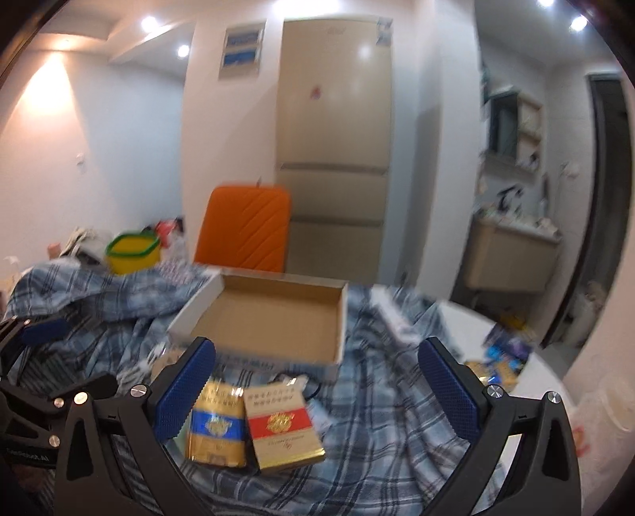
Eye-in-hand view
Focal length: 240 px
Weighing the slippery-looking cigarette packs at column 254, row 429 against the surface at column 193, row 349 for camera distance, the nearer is the surface at column 193, row 349.
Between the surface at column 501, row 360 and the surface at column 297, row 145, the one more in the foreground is the surface at column 501, row 360.
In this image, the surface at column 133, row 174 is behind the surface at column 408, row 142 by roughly 81.8 centimetres.
